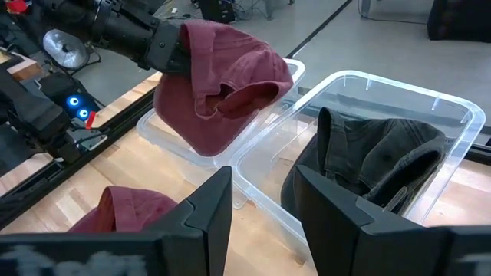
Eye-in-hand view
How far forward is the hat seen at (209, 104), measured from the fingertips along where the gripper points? 0.19m
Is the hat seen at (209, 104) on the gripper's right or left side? left
